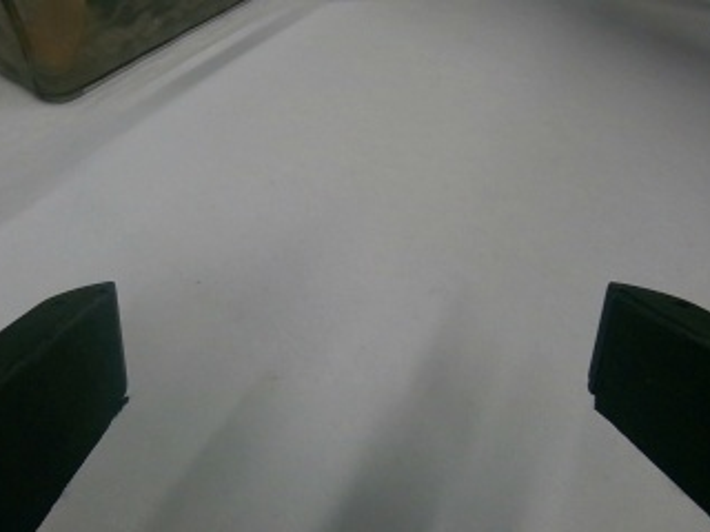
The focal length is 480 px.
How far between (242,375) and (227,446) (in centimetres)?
2.0

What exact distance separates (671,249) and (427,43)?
0.16 meters

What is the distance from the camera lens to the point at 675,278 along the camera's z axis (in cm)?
19.5

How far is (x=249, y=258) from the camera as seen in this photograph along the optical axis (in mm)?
160

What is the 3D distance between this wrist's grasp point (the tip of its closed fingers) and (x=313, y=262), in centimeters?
5.3

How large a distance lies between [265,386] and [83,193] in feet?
0.31

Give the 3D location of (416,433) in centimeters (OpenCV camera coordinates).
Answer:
(1.7, 4.7, 13.7)

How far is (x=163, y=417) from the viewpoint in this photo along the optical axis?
12.4 centimetres

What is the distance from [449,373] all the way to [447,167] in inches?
3.73

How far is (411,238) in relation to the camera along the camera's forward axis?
0.18 metres

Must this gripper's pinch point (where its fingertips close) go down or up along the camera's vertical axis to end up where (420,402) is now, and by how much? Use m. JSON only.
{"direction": "down", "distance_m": 0.032}

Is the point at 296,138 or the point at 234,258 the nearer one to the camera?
the point at 234,258

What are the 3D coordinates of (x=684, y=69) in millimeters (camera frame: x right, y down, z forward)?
(197, -118, 306)

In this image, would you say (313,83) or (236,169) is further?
(313,83)

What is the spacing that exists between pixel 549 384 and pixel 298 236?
94mm

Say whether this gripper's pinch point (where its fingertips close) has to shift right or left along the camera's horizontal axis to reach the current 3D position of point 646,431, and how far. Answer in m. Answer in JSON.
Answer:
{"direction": "right", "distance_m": 0.046}

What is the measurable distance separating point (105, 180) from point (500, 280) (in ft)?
0.48

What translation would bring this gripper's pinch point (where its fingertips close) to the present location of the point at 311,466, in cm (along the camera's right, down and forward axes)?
(-1.1, 4.5, 1.1)

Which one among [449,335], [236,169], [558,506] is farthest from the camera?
[236,169]

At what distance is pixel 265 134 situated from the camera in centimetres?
19.8

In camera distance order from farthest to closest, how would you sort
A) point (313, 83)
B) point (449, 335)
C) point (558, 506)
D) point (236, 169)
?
point (313, 83)
point (236, 169)
point (449, 335)
point (558, 506)

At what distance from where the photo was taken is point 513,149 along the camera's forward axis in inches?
8.84

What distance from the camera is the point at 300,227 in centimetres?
17.2

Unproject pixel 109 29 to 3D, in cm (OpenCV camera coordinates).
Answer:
(-9.9, -9.6, 18.5)

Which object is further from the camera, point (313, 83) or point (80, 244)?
point (313, 83)

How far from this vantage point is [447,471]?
13.2 cm

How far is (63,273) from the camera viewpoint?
142 mm
